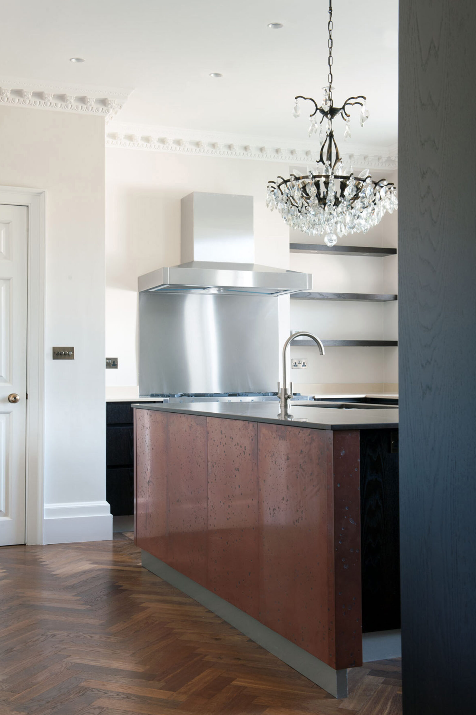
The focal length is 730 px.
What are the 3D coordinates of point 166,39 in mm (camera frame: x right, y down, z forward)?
(-416, -1842, 4275)

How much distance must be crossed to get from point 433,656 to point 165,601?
2623mm

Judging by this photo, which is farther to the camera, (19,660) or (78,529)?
(78,529)

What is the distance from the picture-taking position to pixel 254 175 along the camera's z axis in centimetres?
628

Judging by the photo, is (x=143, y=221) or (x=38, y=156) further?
(x=143, y=221)

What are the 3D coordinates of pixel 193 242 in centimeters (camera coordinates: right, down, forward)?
(-35, -91, 581)

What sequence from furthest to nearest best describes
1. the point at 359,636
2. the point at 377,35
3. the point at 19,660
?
the point at 377,35 > the point at 19,660 > the point at 359,636

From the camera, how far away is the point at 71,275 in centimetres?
494

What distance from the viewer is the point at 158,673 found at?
2.49 metres

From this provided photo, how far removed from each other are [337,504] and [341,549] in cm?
14

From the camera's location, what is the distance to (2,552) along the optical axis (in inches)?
178

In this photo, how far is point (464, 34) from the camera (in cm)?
88

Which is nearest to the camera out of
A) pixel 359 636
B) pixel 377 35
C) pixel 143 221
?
pixel 359 636

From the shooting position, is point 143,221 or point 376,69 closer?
point 376,69

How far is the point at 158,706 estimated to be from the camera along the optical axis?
2223mm

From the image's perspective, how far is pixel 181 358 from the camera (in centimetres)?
595

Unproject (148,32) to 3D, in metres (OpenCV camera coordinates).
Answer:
(-0.51, -1.84, 4.19)

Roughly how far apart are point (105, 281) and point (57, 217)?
556 mm

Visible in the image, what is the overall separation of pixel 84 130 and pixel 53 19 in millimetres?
1025

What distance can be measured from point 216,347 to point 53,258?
1694 mm

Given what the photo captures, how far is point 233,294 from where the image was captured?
6.15 metres

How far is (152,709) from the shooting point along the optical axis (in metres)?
2.19

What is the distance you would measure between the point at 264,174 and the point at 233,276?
124 cm
